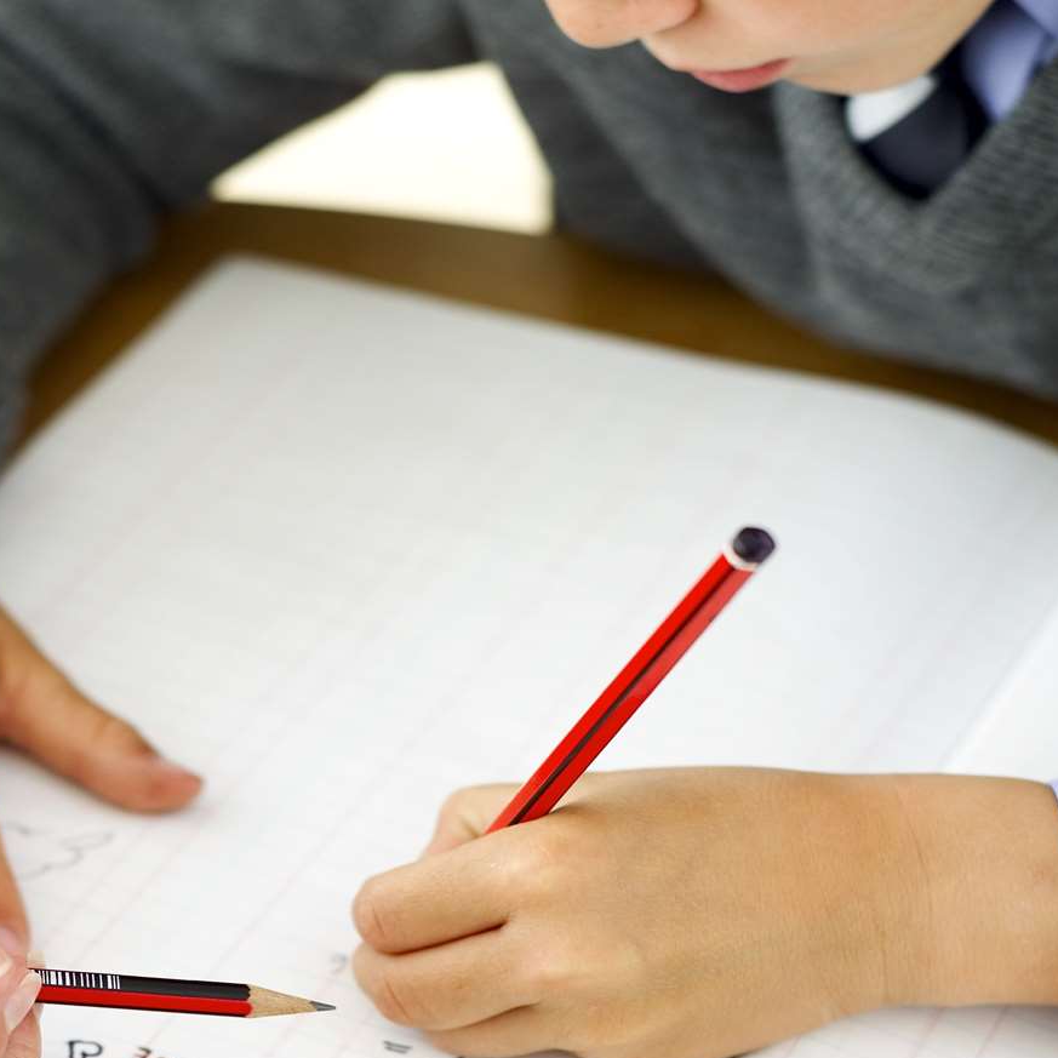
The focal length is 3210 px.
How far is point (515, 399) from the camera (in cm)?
74.6
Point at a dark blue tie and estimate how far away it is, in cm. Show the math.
Position in the image: (920, 129)
Edges: (870, 159), (973, 93)
Apparent size = sqrt((973 - 870)^2 + (159 - 93)^2) = 122 px
Actual size ≈ 2.7 cm
Depth = focal length * actual size / apparent size = 3210 * 2.7 / 122 = 71.0 cm
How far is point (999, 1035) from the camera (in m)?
0.582
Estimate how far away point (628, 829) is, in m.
0.579
